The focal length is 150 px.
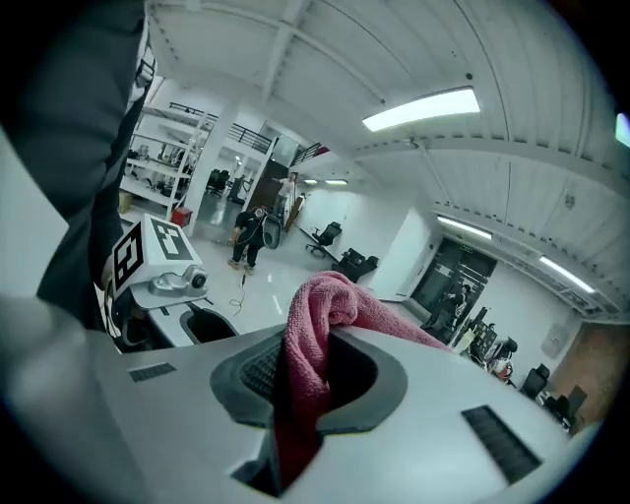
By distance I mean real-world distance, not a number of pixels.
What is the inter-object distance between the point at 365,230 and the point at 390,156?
1956 mm

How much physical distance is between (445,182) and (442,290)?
10.881 ft

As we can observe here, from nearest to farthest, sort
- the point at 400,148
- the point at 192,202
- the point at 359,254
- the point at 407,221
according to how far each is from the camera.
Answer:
the point at 400,148 → the point at 192,202 → the point at 407,221 → the point at 359,254

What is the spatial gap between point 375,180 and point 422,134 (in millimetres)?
1954

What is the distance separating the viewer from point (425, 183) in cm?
252.3

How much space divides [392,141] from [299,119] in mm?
1708

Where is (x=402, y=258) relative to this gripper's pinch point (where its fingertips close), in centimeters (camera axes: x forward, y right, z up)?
(329.5, 225.0, -14.9)

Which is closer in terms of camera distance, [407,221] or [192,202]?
[192,202]

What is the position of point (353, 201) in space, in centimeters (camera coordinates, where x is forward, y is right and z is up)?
(434.3, 126.5, 149.9)

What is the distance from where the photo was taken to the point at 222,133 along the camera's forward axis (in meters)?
1.99

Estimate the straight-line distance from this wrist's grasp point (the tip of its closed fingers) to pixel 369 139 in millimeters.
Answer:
3115

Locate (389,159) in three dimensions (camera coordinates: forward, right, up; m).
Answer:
(2.481, 1.511, 1.779)

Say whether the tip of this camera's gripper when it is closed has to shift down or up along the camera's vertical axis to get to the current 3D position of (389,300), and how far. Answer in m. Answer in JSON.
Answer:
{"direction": "down", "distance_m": 1.426}

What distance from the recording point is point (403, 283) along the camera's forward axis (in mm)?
3924

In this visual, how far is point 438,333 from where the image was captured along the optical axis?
6.591 feet

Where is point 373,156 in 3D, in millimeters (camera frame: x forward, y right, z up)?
(2337, 1111, 1716)

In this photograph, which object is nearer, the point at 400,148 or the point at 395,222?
the point at 400,148

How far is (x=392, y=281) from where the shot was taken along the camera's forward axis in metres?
3.60

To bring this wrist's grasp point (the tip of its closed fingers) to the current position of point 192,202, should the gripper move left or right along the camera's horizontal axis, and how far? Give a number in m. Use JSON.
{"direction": "left", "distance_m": 2.171}

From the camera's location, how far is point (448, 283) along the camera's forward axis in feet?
11.59

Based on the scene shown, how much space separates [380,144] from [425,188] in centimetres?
147.1

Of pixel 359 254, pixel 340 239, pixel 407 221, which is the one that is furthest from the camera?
pixel 340 239

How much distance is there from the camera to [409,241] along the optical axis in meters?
3.27

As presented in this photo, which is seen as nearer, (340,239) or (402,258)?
(402,258)

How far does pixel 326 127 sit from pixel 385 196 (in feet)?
6.99

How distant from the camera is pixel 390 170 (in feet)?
9.36

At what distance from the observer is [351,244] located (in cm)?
401.1
